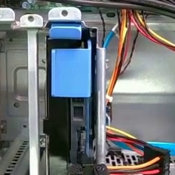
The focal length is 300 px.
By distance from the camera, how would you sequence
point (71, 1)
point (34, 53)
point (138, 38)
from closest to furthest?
1. point (34, 53)
2. point (71, 1)
3. point (138, 38)

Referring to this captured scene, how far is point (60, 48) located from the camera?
0.160m

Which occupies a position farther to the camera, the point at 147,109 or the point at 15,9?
the point at 147,109

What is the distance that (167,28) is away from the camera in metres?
0.312

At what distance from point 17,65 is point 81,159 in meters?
0.169

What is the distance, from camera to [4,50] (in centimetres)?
30.9

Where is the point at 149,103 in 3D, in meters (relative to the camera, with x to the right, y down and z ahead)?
(0.065, 0.017, 0.325)

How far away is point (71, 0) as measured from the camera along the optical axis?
0.730ft

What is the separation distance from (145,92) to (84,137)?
0.164m

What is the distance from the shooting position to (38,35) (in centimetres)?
16.4

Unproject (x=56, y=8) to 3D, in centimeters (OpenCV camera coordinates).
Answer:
(-1.6, -4.1, 15.3)

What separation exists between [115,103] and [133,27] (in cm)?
8.3

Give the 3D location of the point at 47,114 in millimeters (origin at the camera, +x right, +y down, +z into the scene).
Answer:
(-23, 15, 168)

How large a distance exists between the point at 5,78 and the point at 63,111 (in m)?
0.166

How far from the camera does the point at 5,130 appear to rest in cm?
32.2

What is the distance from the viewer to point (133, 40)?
314 millimetres

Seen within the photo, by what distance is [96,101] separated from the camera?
6.81 inches

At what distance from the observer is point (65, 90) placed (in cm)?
16.1

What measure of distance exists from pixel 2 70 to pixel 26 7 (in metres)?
0.072

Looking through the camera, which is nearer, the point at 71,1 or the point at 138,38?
the point at 71,1

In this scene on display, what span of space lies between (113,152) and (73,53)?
17.0cm

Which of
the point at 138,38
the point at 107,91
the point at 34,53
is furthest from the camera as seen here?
the point at 138,38

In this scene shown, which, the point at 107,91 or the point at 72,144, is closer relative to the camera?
the point at 72,144
